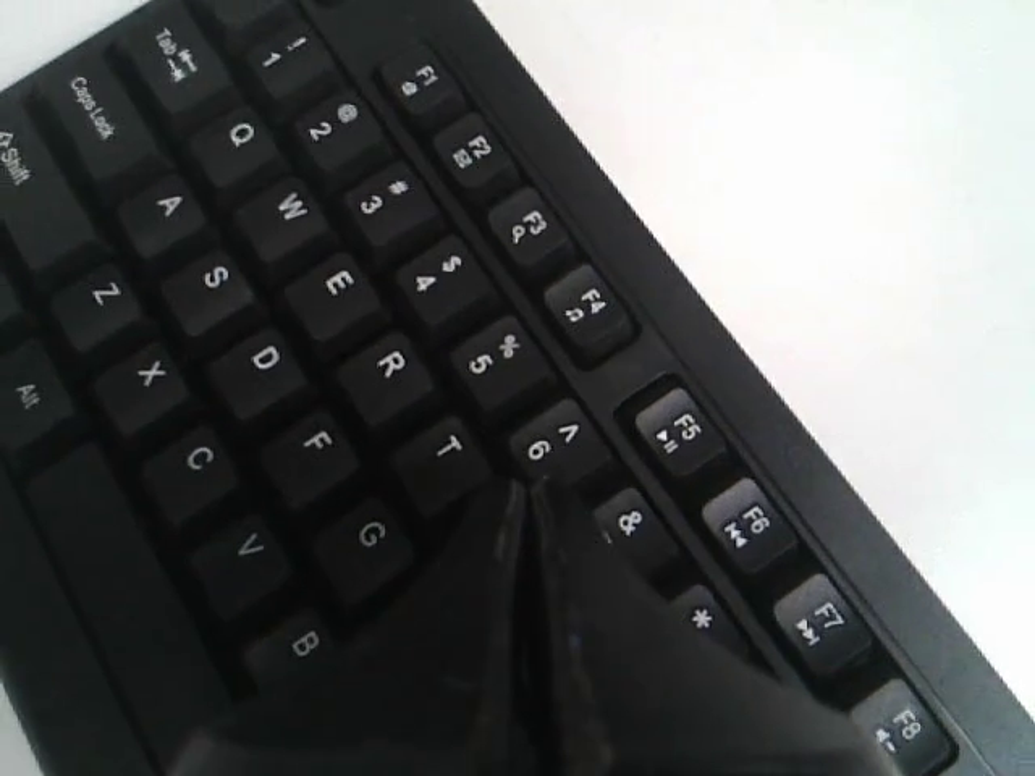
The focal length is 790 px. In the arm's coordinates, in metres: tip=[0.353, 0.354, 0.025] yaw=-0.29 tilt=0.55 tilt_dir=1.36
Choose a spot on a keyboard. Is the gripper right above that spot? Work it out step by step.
Keyboard: pixel (324, 324)
Where the gripper would land: (527, 569)
Error right in the image ~ -0.038 m
Error up in the image ~ 0.044 m
Image right, in the arm's axes = (cos(yaw), sin(yaw)) = (cos(-0.29), sin(-0.29)) = (0.958, -0.286)
Image up, in the arm's axes = (-sin(yaw), cos(yaw)) = (0.286, 0.958)
Move = error right * image right + error up * image up = -0.038 * (0.958, -0.286) + 0.044 * (0.286, 0.958) = (-0.024, 0.053) m
New position = tip + move = (0.353, 0.354) + (-0.024, 0.053) = (0.329, 0.407) m
Distance to move = sqrt((-0.024)**2 + 0.053**2) = 0.058 m
Lined up (within 0.02 m)? 0.058 >= 0.02, so no
